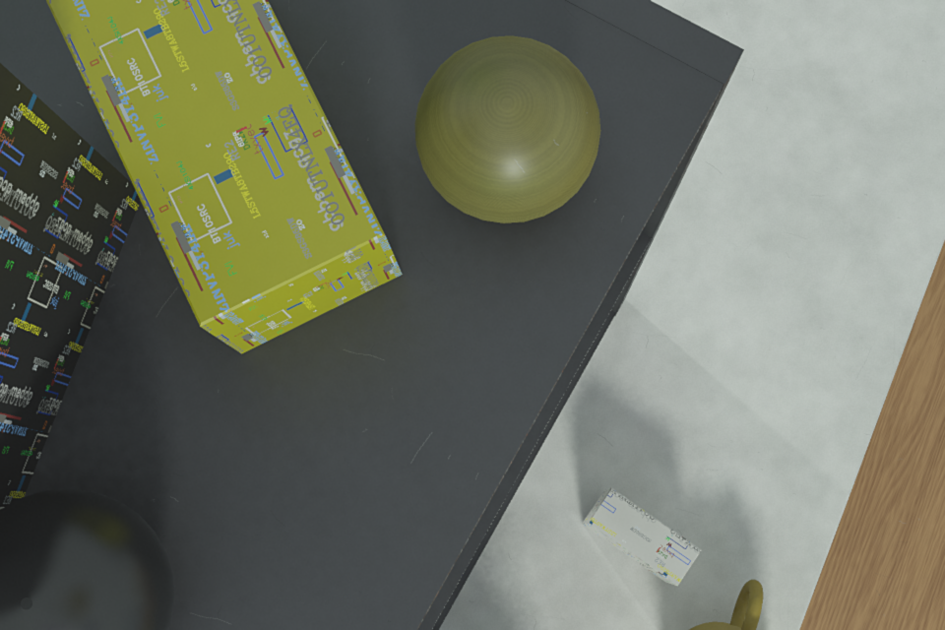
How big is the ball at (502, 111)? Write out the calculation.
Real size: about 6.4 cm
Edge pixels: (481, 41), (534, 218)
Apparent size = sqrt((534 - 481)^2 + (218 - 41)^2) = 185 px
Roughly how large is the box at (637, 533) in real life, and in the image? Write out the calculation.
Real size: about 8.0 cm
Edge pixels: (594, 504), (688, 569)
Apparent size = sqrt((688 - 594)^2 + (569 - 504)^2) = 114 px
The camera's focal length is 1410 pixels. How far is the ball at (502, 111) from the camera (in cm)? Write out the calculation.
Distance = focal length * real size / apparent size = 1410 * 6.4 / 185 = 48.8 cm
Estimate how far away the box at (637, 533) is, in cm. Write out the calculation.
Distance = focal length * real size / apparent size = 1410 * 8.0 / 114 = 98.9 cm
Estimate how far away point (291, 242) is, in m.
0.461
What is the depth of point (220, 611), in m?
0.516
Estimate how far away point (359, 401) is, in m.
0.526
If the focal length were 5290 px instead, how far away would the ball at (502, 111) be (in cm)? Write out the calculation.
Distance = focal length * real size / apparent size = 5290 * 6.4 / 185 = 183.0 cm
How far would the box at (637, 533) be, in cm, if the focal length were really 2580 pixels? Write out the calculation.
Distance = focal length * real size / apparent size = 2580 * 8.0 / 114 = 181.1 cm
